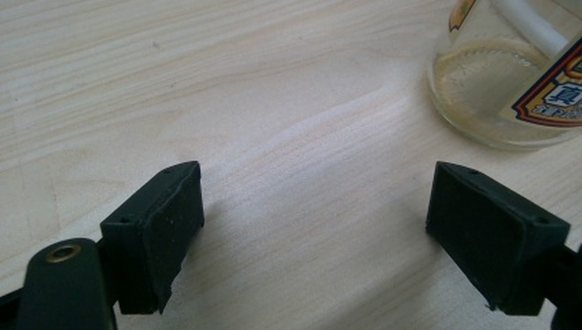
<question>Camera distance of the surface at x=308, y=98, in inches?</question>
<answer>5.1 inches</answer>
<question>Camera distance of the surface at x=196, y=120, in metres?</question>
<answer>0.124 metres</answer>
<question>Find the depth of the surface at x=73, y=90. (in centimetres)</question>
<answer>13.2 centimetres</answer>
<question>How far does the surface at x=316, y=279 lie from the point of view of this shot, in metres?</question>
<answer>0.095 metres</answer>
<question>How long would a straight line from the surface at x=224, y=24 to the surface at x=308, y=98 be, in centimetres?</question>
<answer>6.4 centimetres</answer>
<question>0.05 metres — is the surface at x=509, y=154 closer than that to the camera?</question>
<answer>no</answer>
